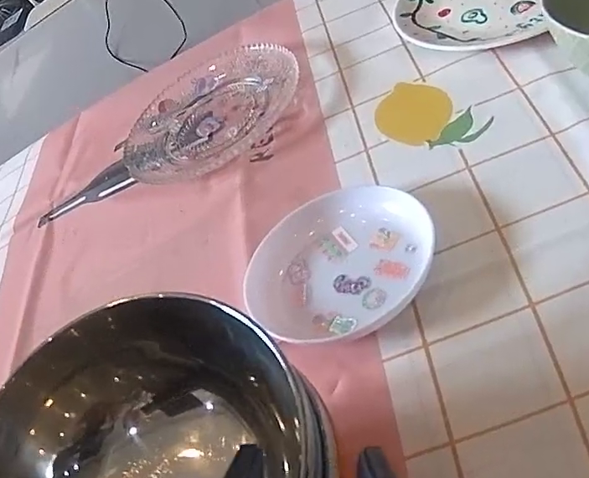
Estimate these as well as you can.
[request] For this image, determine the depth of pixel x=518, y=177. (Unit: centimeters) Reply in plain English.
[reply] The distance between the lens and pixel x=518, y=177 is 30.3 centimeters.
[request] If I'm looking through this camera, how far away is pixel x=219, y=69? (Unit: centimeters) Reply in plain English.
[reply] The camera is separated from pixel x=219, y=69 by 52.8 centimeters.
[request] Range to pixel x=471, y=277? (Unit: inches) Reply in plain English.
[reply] Measured from the camera, pixel x=471, y=277 is 10.9 inches away.
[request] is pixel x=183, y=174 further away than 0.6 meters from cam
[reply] nope
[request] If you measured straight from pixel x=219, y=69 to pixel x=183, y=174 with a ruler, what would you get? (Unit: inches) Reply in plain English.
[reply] The estimated distance from pixel x=183, y=174 to pixel x=219, y=69 is 5.2 inches.
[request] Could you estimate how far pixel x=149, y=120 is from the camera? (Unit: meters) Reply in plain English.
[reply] Pixel x=149, y=120 has a depth from the camera of 0.528 meters.
